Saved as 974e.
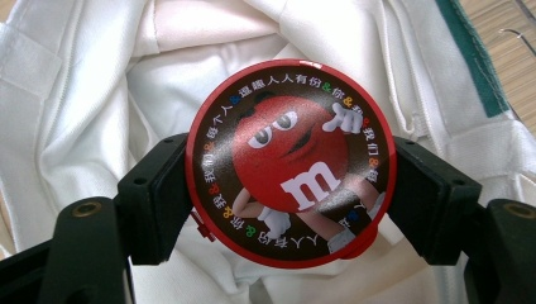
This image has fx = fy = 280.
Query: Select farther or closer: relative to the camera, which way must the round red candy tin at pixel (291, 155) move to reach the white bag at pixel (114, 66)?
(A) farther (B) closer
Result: A
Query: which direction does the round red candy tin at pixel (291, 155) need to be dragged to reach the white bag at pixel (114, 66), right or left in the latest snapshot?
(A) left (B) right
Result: A
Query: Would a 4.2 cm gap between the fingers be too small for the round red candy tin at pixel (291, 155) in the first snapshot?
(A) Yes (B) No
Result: A
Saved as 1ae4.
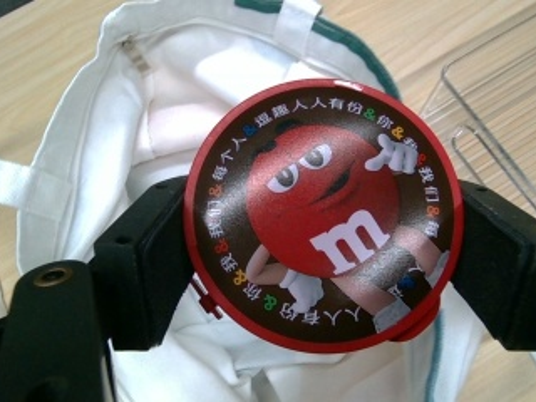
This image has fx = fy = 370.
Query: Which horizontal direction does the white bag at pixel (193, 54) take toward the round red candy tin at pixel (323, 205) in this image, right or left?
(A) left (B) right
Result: B
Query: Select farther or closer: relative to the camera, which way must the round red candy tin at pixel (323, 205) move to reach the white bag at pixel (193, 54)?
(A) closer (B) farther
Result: B
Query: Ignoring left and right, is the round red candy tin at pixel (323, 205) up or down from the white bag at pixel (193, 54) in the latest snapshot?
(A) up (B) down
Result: B
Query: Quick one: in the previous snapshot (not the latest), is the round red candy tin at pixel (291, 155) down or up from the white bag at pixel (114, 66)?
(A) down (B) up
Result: A
